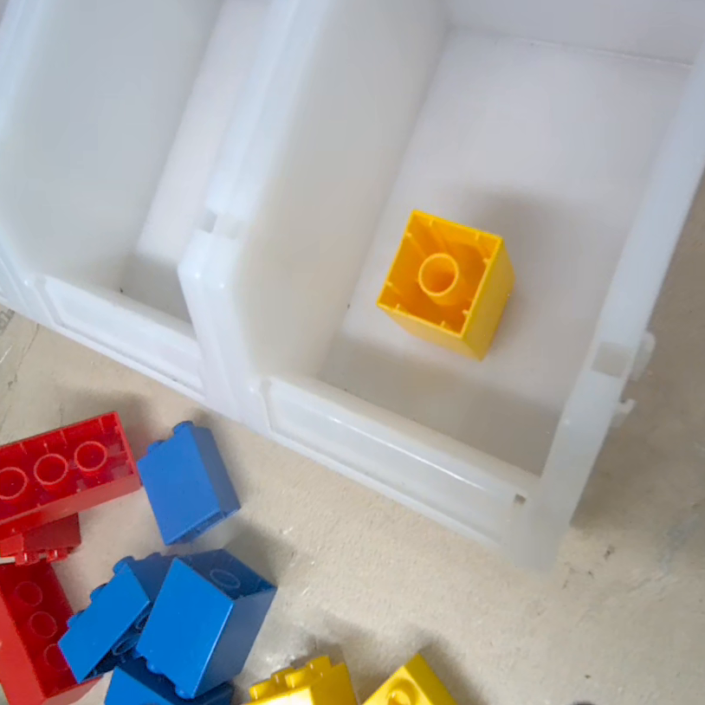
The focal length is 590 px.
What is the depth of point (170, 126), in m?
0.276
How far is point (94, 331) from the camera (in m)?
0.249
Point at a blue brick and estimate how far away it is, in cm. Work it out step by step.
Pixel: (181, 466)
Opposite edges: (170, 437), (204, 531)
Span in the image = √((204 − 170)² + (531 − 437)²) = 100 px
Real span ≈ 4.1 cm
Depth = focal length × real span ÷ span in the image = 590 × 4.1 ÷ 100 = 24.2 cm
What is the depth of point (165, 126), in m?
0.273
